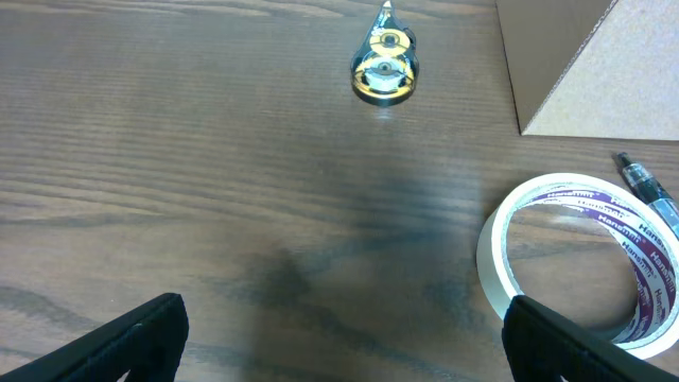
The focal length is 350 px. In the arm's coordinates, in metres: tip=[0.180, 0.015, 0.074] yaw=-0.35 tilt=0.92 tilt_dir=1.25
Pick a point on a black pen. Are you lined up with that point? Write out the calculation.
Black pen: at (649, 191)
Spot straight below the gripper: (346, 336)
Gap right in the image ≈ 0.172 m
Gap up in the image ≈ 0.074 m
Image right, in the arm's axes = (cos(yaw), sin(yaw)) = (cos(-0.35), sin(-0.35)) = (0.939, -0.343)
Image up, in the arm's axes = (-sin(yaw), cos(yaw)) = (0.343, 0.939)
Move = gap right × image right + gap up × image up = 0.172 × (0.939, -0.343) + 0.074 × (0.343, 0.939) = (0.187, 0.010) m
Target = tip + move = (0.180, 0.015) + (0.187, 0.010) = (0.367, 0.025) m
Distance to move = √(0.187² + 0.010²) = 0.187 m
Lined up (within 0.02 m)? 0.187 ≥ 0.02, so no
